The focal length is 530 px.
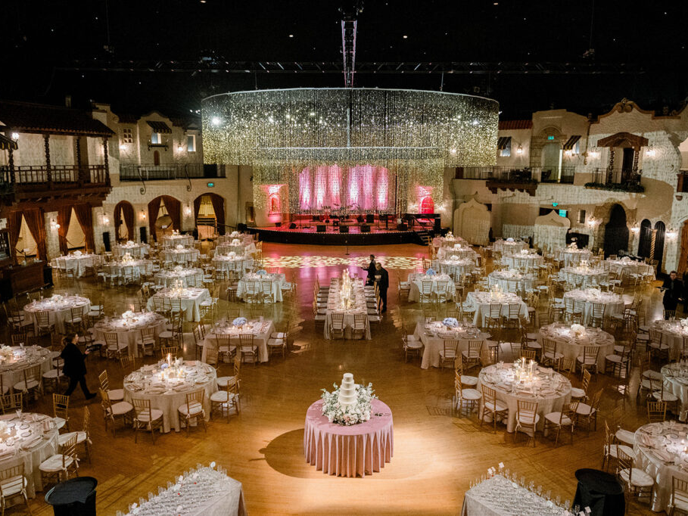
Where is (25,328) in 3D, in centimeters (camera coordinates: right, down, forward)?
(-706, 157, 1191)

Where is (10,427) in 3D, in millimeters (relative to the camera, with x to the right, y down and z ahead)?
(-4084, 2075, 6596)

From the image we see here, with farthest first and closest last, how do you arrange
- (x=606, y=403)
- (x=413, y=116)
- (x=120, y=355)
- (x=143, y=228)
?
(x=143, y=228) > (x=413, y=116) > (x=120, y=355) > (x=606, y=403)

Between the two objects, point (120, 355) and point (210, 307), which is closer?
point (120, 355)

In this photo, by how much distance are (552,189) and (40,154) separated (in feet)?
68.5

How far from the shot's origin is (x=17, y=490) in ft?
19.5

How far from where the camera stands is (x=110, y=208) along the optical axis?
891 inches

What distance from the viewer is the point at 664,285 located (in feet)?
48.0

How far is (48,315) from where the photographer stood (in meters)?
11.7

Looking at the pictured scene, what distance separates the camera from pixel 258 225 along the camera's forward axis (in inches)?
1068

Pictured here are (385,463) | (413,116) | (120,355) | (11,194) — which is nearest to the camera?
(385,463)

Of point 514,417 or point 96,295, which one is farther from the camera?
point 96,295

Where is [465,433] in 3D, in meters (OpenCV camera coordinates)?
(1.77, 2.54, 7.69)

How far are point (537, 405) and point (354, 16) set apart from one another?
23.9 ft

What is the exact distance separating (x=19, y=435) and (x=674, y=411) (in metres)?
9.30

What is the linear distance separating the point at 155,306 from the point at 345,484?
786 centimetres

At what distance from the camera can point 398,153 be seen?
18.8 meters

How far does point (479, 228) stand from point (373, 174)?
291 inches

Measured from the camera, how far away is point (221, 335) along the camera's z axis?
33.0 ft

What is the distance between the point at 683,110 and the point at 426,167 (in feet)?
37.1

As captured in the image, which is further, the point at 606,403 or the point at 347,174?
the point at 347,174

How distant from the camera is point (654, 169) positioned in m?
18.8

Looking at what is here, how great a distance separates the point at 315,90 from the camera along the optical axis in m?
12.1
